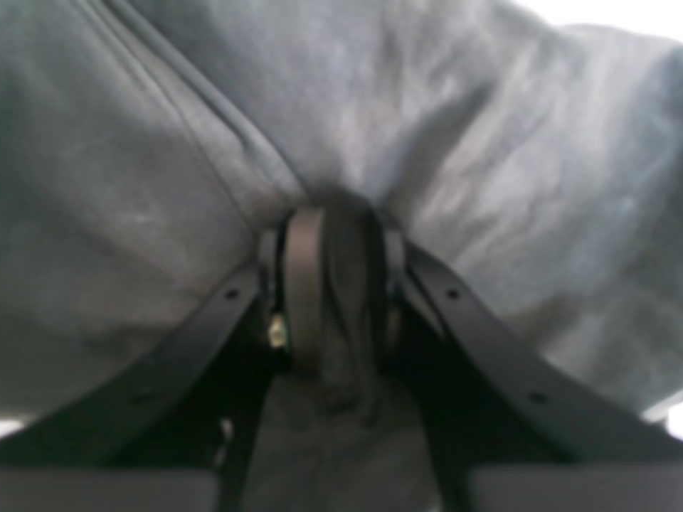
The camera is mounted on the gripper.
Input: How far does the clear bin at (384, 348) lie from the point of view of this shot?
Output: clear bin not found
